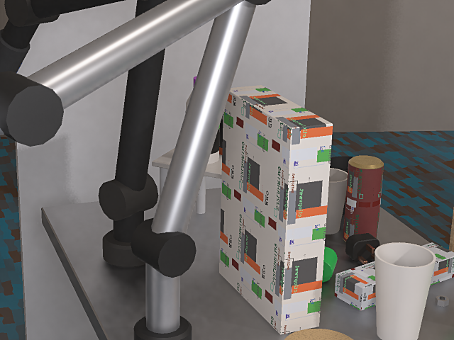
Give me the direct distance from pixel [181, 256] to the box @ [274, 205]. Roughly 0.15 m in a straight line.
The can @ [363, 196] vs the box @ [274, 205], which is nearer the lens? Pretty sure it's the box.
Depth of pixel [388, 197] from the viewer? Around 3.48 m.
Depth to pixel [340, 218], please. Estimated at 1.49 m.
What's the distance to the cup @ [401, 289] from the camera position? Its depth is about 1.14 m.
